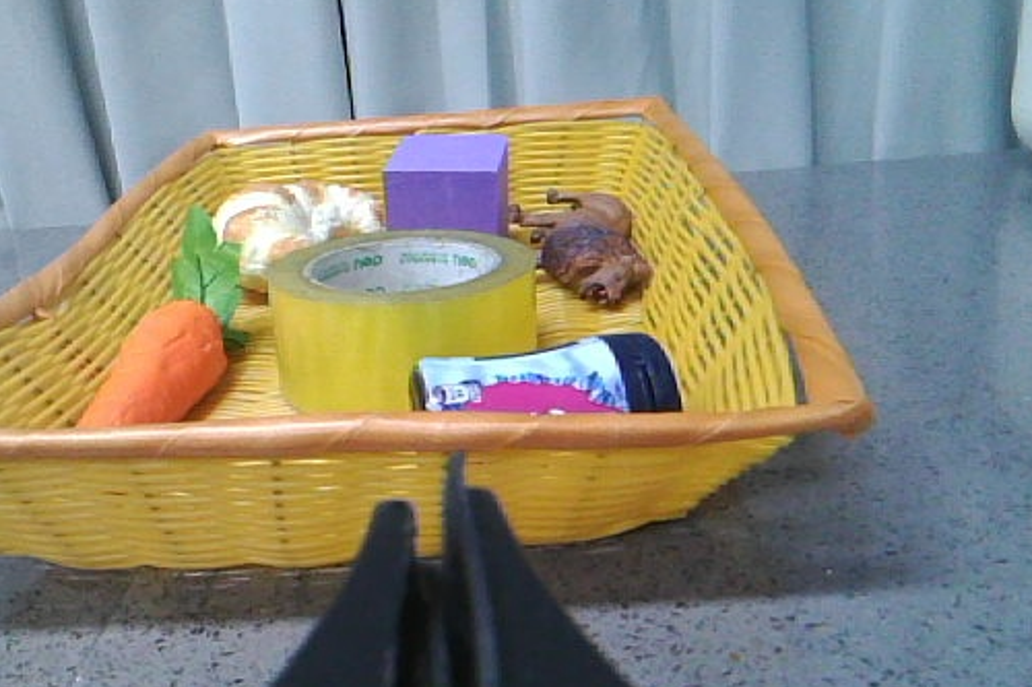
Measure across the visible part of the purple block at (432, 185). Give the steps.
Real size: about 6.3 cm
Edges: (384, 185), (508, 185)
Size in the image = 508 - 384 = 124 px
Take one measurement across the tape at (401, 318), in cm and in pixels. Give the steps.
Real size: about 10.4 cm
Edges: (273, 324), (538, 318)
Size in the image = sqrt((538 - 273)^2 + (324 - 318)^2) = 265 px
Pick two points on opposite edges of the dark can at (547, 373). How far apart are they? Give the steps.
Real size: about 7.9 cm
Edges: (415, 377), (675, 371)
Size in the image = sqrt((675 - 415)^2 + (377 - 371)^2) = 260 px
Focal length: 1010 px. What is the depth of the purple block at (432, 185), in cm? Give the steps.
Depth = focal length * real size / size in the image = 1010 * 6.3 / 124 = 51.3 cm
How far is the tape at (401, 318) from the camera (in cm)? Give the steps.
Depth = focal length * real size / size in the image = 1010 * 10.4 / 265 = 39.6 cm
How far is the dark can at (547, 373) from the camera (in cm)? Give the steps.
Depth = focal length * real size / size in the image = 1010 * 7.9 / 260 = 30.7 cm
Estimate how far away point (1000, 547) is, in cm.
29.2
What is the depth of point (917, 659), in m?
0.252
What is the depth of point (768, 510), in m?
0.321
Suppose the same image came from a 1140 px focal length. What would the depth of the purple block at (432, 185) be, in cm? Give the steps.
Depth = focal length * real size / size in the image = 1140 * 6.3 / 124 = 57.9 cm
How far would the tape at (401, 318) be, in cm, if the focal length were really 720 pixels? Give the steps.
Depth = focal length * real size / size in the image = 720 * 10.4 / 265 = 28.3 cm
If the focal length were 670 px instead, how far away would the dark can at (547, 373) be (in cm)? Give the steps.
Depth = focal length * real size / size in the image = 670 * 7.9 / 260 = 20.4 cm
